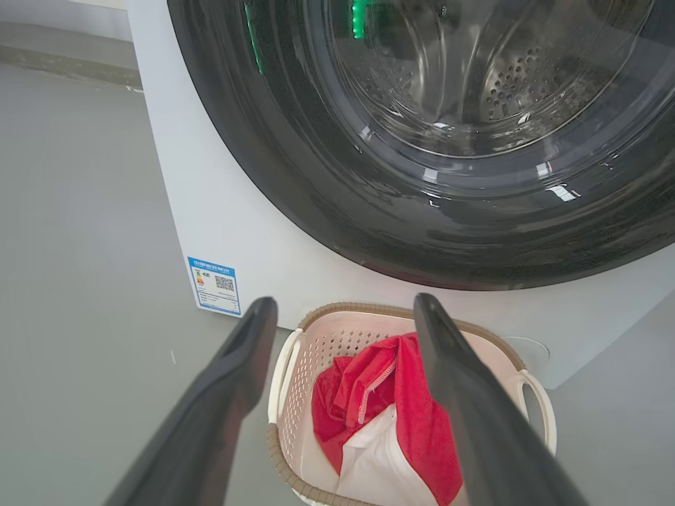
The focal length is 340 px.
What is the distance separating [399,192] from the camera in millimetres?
346

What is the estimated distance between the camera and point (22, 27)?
3.982ft

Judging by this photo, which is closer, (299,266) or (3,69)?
(299,266)

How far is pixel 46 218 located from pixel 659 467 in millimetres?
1223

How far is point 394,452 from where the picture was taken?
1.191 ft

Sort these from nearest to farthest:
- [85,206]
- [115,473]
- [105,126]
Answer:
[115,473] < [85,206] < [105,126]

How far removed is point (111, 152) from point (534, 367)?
3.446 feet

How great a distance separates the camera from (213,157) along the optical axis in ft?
1.261

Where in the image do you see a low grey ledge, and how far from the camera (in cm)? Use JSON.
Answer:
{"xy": [26, 59], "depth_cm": 110.9}

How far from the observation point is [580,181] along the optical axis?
0.309 m

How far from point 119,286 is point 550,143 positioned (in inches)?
27.36

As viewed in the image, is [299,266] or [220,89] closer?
[220,89]

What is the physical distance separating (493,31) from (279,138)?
0.207 meters

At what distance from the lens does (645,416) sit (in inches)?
21.70

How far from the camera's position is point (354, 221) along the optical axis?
1.163ft

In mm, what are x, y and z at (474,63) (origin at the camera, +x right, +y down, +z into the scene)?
(126, -173, 311)

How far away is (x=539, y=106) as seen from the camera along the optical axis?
0.315m

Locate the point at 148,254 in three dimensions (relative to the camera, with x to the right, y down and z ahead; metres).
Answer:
(-0.370, 0.005, 0.693)
